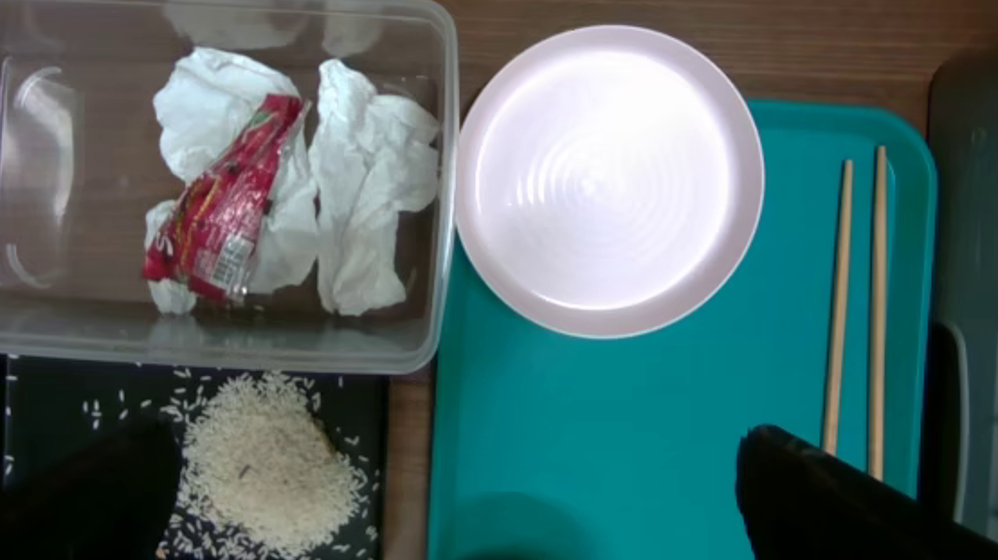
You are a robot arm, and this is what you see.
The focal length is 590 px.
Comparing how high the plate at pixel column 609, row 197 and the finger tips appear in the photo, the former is higher.
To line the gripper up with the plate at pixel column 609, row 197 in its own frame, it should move 9 cm right and 7 cm down.
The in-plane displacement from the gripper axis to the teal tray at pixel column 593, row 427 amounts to 9 cm right and 20 cm down.
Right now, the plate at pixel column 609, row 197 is 30 cm from the gripper tips.
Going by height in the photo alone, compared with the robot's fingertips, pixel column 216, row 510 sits lower.
